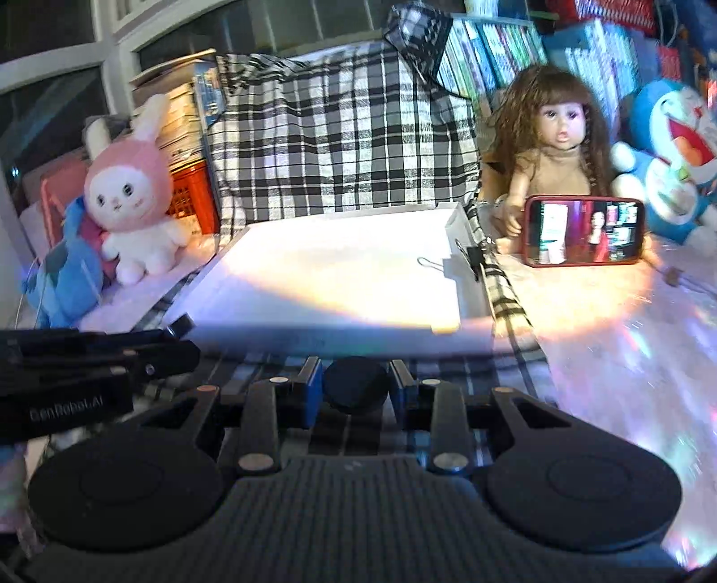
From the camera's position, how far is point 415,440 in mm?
193

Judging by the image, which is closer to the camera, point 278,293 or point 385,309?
point 385,309

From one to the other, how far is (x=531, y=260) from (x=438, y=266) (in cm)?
10.7

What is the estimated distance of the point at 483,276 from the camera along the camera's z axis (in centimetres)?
27.3

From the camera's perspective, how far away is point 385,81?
0.39 meters

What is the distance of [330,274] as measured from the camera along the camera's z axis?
1.230ft

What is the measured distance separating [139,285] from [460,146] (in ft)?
1.70

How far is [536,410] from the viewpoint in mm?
73

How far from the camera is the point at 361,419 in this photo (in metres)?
0.21

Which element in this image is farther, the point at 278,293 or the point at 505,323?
the point at 278,293

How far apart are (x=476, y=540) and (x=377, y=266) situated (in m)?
0.34

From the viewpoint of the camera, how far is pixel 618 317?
0.24m

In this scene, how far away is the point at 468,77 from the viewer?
0.43 meters

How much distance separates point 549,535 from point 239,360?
278 millimetres

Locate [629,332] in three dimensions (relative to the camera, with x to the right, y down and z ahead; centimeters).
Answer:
(24.1, 4.1, 21.9)

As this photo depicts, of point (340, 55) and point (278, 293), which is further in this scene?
point (340, 55)

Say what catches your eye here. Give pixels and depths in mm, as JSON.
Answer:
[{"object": "pink rabbit plush", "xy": [135, 202], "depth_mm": 416}, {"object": "doll", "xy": [556, 153], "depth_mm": 329}, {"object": "black disc", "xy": [356, 389], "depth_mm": 135}, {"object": "black binder clip", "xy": [473, 265], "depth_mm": 297}, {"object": "red phone", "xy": [585, 232], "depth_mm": 303}]

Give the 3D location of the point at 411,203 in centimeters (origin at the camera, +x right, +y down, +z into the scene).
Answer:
(7.4, -10.8, 42.9)
